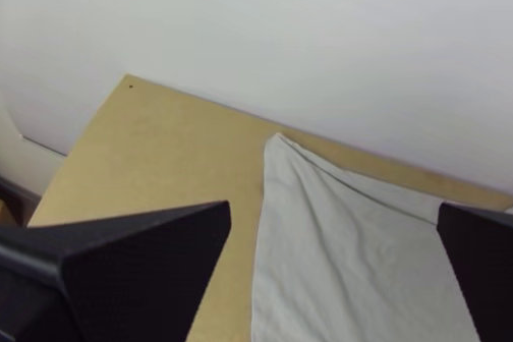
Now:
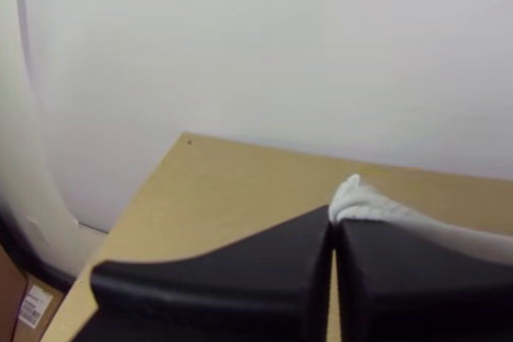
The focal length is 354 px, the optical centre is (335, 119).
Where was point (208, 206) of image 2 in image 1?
[140, 154]
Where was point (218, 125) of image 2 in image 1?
[158, 72]
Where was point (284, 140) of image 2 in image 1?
[215, 94]
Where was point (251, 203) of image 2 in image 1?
[178, 155]
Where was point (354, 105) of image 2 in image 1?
[283, 76]
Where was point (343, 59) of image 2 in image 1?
[279, 36]
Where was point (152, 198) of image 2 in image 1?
[93, 142]
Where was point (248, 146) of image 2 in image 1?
[183, 94]
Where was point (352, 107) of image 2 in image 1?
[280, 77]
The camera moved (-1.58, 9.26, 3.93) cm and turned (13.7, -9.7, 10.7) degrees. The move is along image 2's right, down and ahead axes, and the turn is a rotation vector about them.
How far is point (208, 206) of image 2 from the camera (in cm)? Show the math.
In image 1: (140, 154)
Lens distortion: too large to triangulate
Depth ≈ 42.0 cm
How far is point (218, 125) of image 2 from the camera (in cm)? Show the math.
In image 1: (158, 72)
Lens distortion: too large to triangulate
Depth ≈ 54.3 cm
